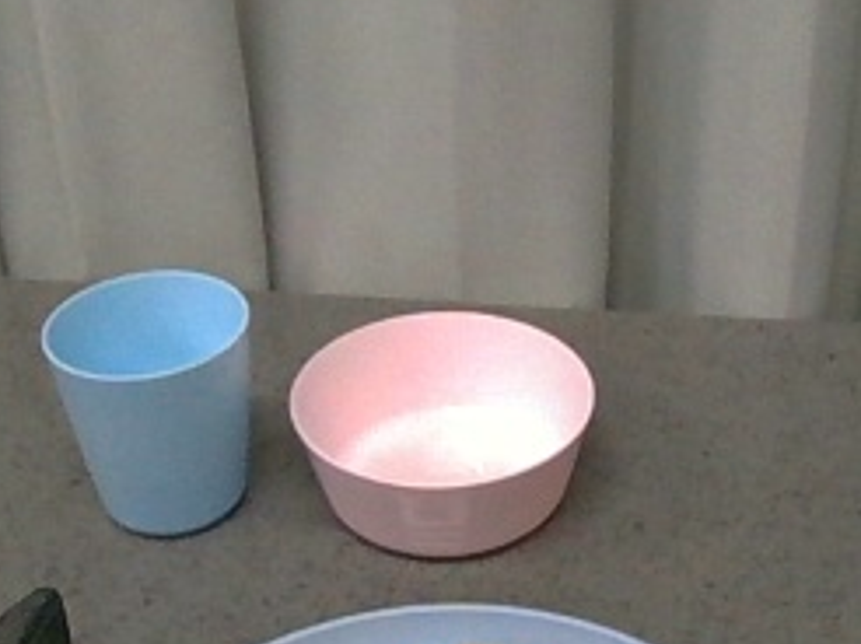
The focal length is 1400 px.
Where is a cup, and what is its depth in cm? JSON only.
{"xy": [134, 418], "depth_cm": 51.2}
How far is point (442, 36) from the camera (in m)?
0.627
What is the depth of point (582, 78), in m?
0.647
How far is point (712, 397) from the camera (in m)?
0.638
